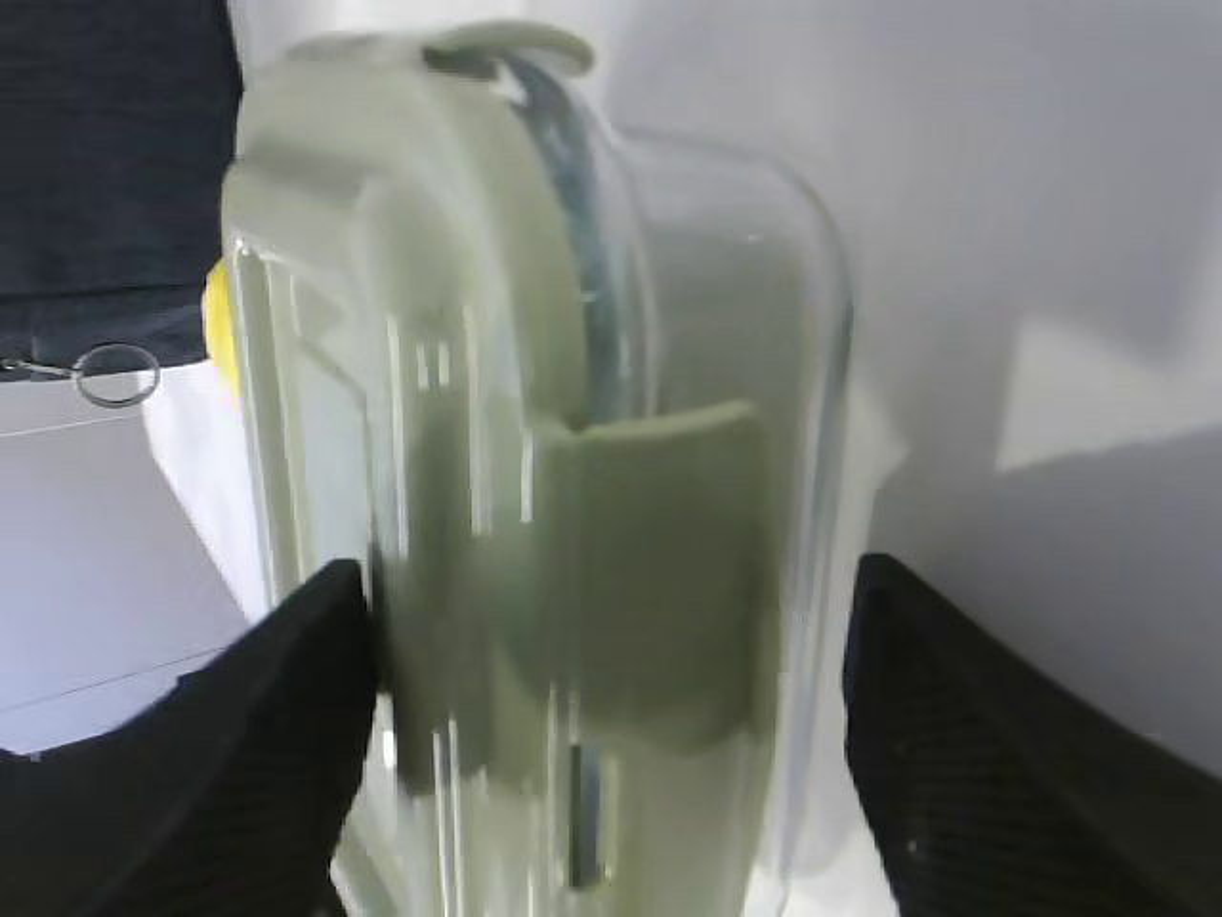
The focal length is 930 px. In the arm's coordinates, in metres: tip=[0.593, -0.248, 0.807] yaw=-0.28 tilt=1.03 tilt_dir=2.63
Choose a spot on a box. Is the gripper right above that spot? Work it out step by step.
Box: at (554, 572)
Going straight down, the gripper lands at: (607, 620)
Gap right in the image ≈ 0.023 m (measured parallel to the ground, though from here the point appears left of the landing spot)
Gap up in the image ≈ 0.018 m
Image right, in the arm's axes = (cos(yaw), sin(yaw)) = (cos(-0.28), sin(-0.28)) = (0.961, -0.276)
Image up, in the arm's axes = (-sin(yaw), cos(yaw)) = (0.276, 0.961)
Move = gap right · image right + gap up · image up = 0.023 · (0.961, -0.276) + 0.018 · (0.276, 0.961) = (0.027, 0.011) m
Target = tip + move = (0.593, -0.248) + (0.027, 0.011) = (0.620, -0.237) m
Distance to move = √(0.027² + 0.011²) = 0.029 m
Lined up (within 0.02 m)? 0.029 ≥ 0.02, so no
